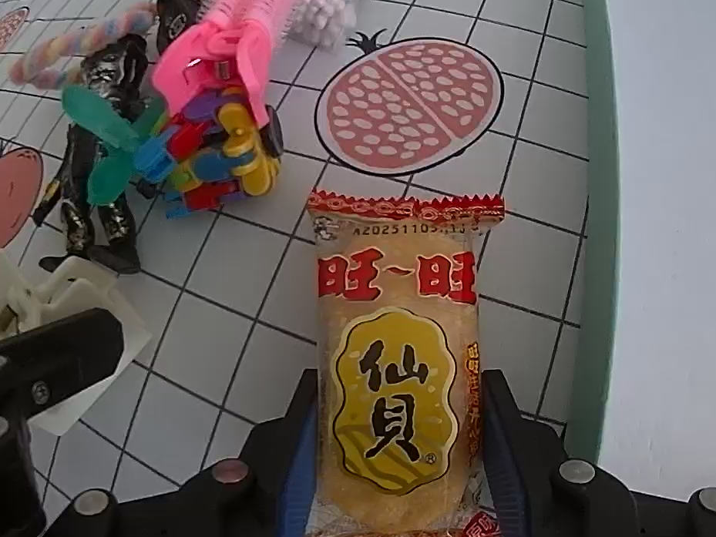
Q: How wide is the yellow label at [394, 367] where the fingers would close on it? Reply in plain English.
A: It's about 0.9 inches across.
Q: What's the z-distance of the snack packet from the camera? Reply in plain English.
A: 3.9 inches.
